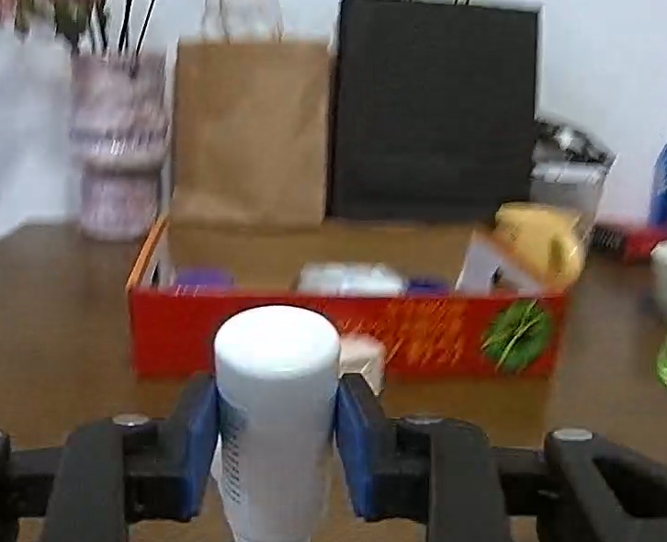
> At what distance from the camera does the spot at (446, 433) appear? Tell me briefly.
From where the picture was taken, the spot at (446, 433) is about 105 millimetres away.
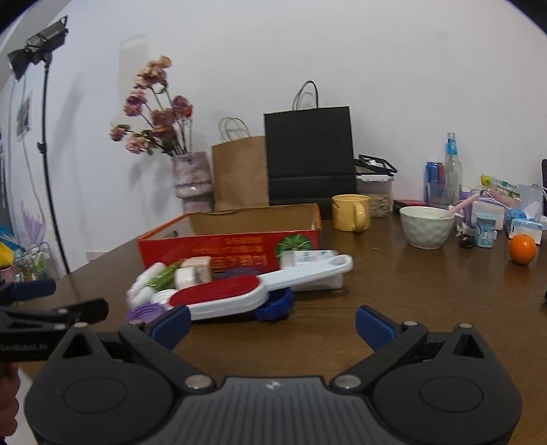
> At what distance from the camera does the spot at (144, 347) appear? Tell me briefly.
From where the picture was taken, the spot at (144, 347) is about 68 millimetres away.
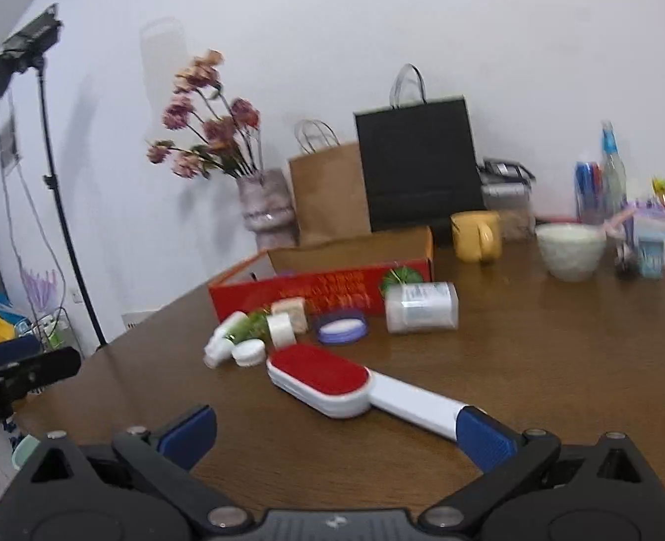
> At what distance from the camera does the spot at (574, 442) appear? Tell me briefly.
From where the picture was taken, the spot at (574, 442) is about 198 millimetres away.
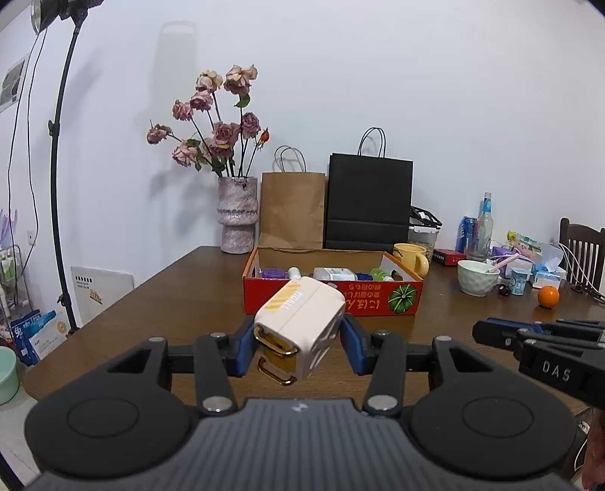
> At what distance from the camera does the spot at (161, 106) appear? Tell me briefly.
From where the picture was taken, the spot at (161, 106) is about 856 millimetres away.
